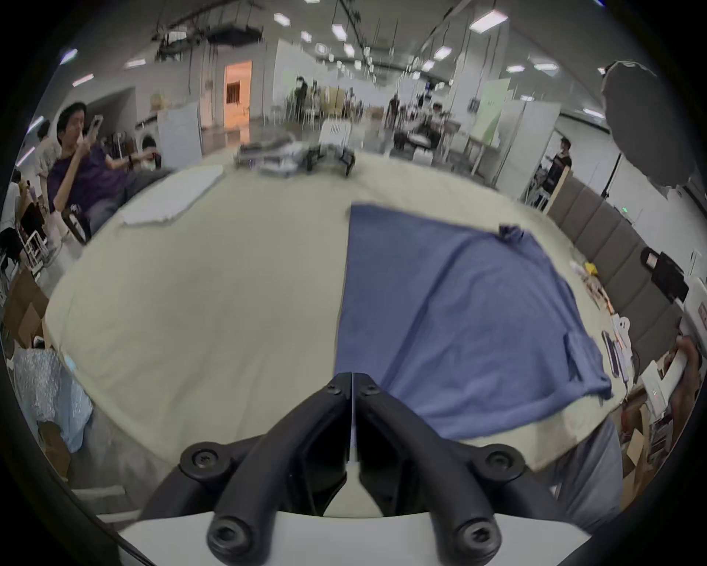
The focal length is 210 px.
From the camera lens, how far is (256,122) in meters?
4.538

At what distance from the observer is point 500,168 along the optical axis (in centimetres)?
254.7

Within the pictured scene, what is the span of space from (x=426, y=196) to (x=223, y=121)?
7230 mm

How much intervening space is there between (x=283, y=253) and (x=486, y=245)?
0.444 meters

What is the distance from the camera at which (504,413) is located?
18.7 centimetres

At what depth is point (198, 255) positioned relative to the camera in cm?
27.2

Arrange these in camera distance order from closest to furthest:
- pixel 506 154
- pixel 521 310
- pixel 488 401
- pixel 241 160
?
pixel 488 401 → pixel 521 310 → pixel 241 160 → pixel 506 154

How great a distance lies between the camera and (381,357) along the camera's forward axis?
219mm

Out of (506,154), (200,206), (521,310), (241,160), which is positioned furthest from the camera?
(506,154)

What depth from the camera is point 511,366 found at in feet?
0.756

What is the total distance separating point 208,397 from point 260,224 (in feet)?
0.969

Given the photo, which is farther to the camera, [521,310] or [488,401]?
[521,310]

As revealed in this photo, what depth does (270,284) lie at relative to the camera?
259 millimetres

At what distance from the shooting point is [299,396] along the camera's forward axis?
17.6 centimetres

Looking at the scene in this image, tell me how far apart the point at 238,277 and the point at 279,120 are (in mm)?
6479

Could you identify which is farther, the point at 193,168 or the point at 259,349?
the point at 193,168

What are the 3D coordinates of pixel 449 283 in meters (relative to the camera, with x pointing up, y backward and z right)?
(0.000, -0.314, 0.154)

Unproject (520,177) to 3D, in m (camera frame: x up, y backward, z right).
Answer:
(1.465, -2.033, 2.304)

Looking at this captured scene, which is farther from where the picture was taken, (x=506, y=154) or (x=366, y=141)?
(x=366, y=141)

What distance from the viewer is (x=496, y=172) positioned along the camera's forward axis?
2.694 meters

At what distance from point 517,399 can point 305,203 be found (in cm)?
51.6

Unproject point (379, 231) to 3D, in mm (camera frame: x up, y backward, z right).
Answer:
(97, -380, 47)

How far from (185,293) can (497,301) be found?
48.7cm
